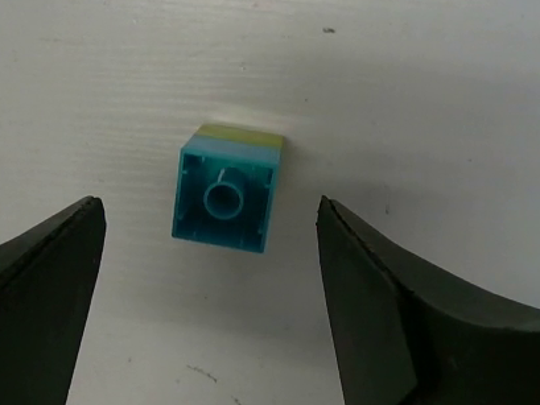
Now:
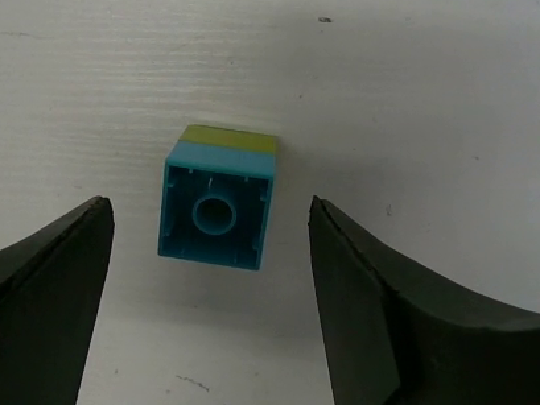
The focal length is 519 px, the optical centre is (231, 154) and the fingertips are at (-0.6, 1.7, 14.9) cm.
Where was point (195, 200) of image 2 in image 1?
[207, 187]
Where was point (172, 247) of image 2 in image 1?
[185, 229]
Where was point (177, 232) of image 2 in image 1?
[190, 216]
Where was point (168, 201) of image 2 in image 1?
[182, 186]
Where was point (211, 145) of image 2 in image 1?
[223, 139]
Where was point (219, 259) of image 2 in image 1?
[227, 241]
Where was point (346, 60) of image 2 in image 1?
[348, 67]
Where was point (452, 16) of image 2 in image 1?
[444, 29]
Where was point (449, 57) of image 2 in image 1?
[443, 66]
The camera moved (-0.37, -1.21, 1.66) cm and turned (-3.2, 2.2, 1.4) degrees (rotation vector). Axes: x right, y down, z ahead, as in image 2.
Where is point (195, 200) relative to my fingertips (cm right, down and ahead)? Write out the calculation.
Match in image 1: (207, 187)
Lens distortion: small
Without the rotation = (207, 187) rotated by (3.2, -2.2, -1.4) degrees = (188, 159)
Shift in y = 159 - 200 = -41 px
Pixels from centre = 159 - 154 = 5 px
Depth = (focal length * move down - pixels from centre * move ahead) / shift = (519 * (-1.21) - 5 * 1.66) / (-41) = (-627.99 - 8.3) / (-41) = -636.29 / (-41) = 15.5 cm
Right of the camera = (x - centre x) * depth / focal length = (195 - 231) * 15.5 / 519 = -1.1 cm
Down from the camera = (y - centre y) * depth / focal length = (200 - 154) * 15.5 / 519 = 1.4 cm
Offset = (right, down, depth) - fingertips = (-1.1, 1.4, 15.5) - (-0.6, 1.7, 14.9) = (-0.5, -0.3, 0.6) cm
If I closed now, would that point be between the fingertips? maybe
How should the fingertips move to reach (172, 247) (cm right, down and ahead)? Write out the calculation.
Match in image 1: (185, 229)
Lens distortion: small
Without the rotation = (185, 229) rotated by (3.2, -2.2, -1.4) degrees = (167, 201)
Shift in y = 201 - 247 = -46 px
Pixels from centre = 201 - 154 = 47 px
Depth = (focal length * move down - pixels from centre * move ahead) / shift = (519 * (-1.21) - 47 * 1.66) / (-46) = (-627.99 - 78.02) / (-46) = -706.01 / (-46) = 15.3 cm
Right of the camera = (x - centre x) * depth / focal length = (172 - 231) * 15.3 / 519 = -1.7 cm
Down from the camera = (y - centre y) * depth / focal length = (247 - 154) * 15.3 / 519 = 2.7 cm
Offset = (right, down, depth) - fingertips = (-1.7, 2.7, 15.3) - (-0.6, 1.7, 14.9) = (-1.1, 1.0, 0.4) cm
If I closed now, would that point be between the fingertips? yes
